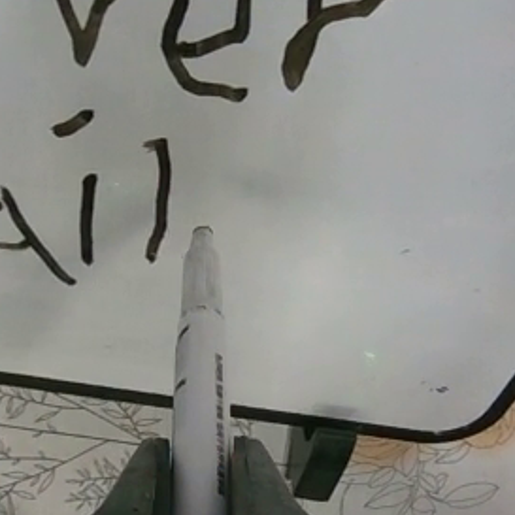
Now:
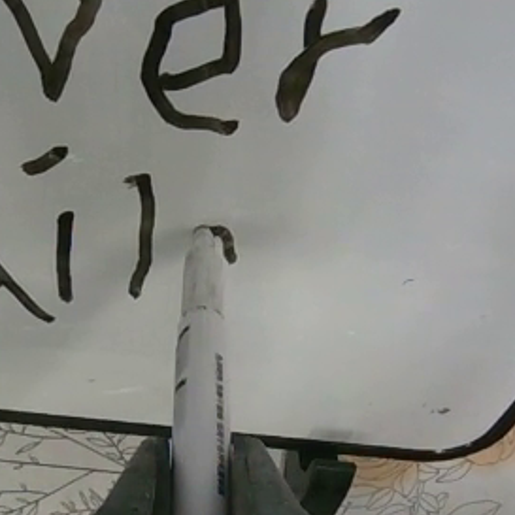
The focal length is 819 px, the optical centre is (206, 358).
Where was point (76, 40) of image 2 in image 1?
[104, 9]
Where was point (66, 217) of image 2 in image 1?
[90, 180]
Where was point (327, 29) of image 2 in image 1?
[327, 2]
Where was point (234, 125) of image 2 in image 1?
[244, 93]
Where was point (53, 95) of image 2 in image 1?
[82, 60]
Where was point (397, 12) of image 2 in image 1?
out of view
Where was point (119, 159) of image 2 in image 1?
[140, 123]
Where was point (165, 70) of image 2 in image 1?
[182, 39]
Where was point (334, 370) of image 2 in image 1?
[337, 339]
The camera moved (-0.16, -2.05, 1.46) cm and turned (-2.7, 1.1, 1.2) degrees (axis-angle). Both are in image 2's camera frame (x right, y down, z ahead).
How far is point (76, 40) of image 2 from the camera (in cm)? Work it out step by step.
Match in image 1: (104, 9)
Lens distortion: small
Corrected for the turn = (104, 9) rotated by (2.7, -1.1, -1.2) degrees = (78, -36)
Disparity in y = -36 - 40 = -76 px
Pixels from centre = -36 - 358 = -394 px
Depth = (focal length · move down - pixels from centre · move ahead) / disparity = (819 · (-2.05) - (-394) · 1.46) / (-76) = (-1678.95 - (-575.24)) / (-76) = -1103.71 / (-76) = 14.5 cm
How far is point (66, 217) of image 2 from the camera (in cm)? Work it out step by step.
Match in image 1: (90, 180)
Lens distortion: small
Corrected for the turn = (90, 180) rotated by (2.7, -1.1, -1.2) degrees = (68, 141)
Disparity in y = 141 - 217 = -76 px
Pixels from centre = 141 - 358 = -217 px
Depth = (focal length · move down - pixels from centre · move ahead) / disparity = (819 · (-2.05) - (-217) · 1.46) / (-76) = (-1678.95 - (-316.82)) / (-76) = -1362.13 / (-76) = 17.9 cm
